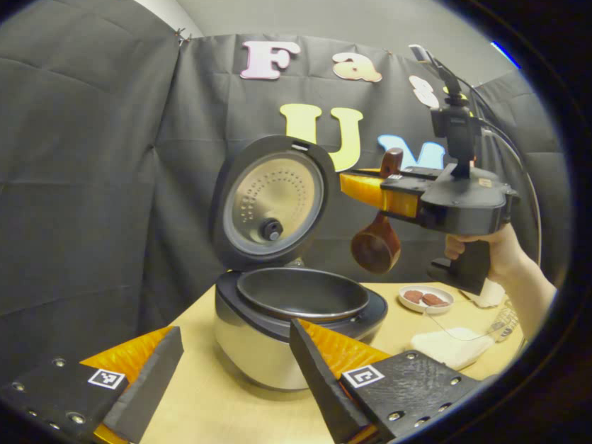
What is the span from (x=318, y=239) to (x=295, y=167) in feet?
1.769

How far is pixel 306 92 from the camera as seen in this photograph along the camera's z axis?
86.9cm

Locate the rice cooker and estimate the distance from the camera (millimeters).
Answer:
(270, 343), 227 millimeters

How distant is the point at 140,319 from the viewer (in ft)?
2.280

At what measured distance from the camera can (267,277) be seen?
426mm

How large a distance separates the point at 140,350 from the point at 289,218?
0.398m

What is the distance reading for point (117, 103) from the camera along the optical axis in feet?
1.671

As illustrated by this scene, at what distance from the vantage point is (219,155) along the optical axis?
82.6 centimetres

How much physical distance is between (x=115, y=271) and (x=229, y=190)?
1.987 feet

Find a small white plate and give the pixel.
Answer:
(424,298)

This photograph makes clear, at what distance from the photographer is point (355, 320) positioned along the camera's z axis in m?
0.272

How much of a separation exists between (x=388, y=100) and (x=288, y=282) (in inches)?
40.53

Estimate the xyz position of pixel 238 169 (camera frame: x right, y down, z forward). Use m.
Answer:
(-0.083, -0.089, 0.319)

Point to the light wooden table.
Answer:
[213, 416]

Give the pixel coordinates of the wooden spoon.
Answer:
[374,248]

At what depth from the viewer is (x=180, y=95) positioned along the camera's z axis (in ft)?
2.522

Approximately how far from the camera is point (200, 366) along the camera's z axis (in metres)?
0.283

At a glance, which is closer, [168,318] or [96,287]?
[96,287]

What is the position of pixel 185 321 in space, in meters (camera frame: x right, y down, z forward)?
(-0.233, 0.261, 0.422)

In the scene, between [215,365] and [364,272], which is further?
[364,272]

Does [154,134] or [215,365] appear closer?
[215,365]
